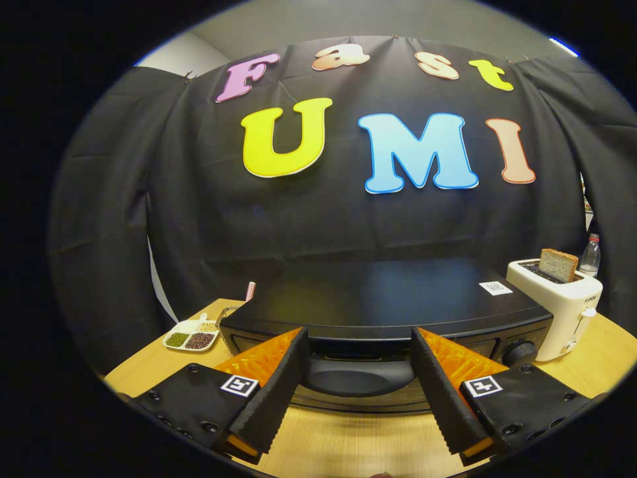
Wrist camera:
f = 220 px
the point at column 293, row 372 camera distance (centimetres): 10
camera depth of the toaster oven at pixel column 393, row 302 (centimetres): 19
camera-to-point at column 413, row 251 distance (centimetres): 59
the point at column 549, row 212 camera depth (centimetres): 44
farther of the point at column 446, row 96 and the point at column 407, row 313: point at column 446, row 96
depth to the point at column 288, row 228 (centimetres): 65
